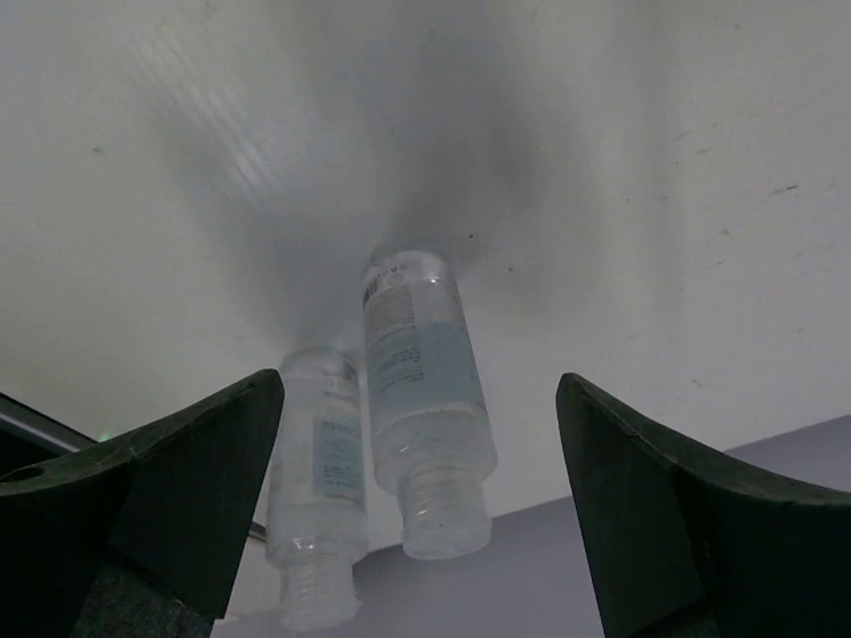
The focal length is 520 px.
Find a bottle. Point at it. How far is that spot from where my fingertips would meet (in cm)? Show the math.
Where the fingertips would meet: pixel (416, 382), depth ≈ 14.9 cm
Bottle: pixel (432, 441), depth ≈ 15.6 cm
Ahead = object depth - fingertip depth = 15.6 - 14.9 = 0.7 cm
Right of the fingertips ≈ 0.4 cm
Down from the fingertips ≈ 1.9 cm
Total distance = sqrt(ahead^2 + right^2 + down^2) = sqrt(0.7^2 + 0.4^2 + 1.9^2) = 2.1 cm
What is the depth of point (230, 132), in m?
0.17
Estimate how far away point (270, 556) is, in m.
0.20
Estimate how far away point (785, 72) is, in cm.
18.1
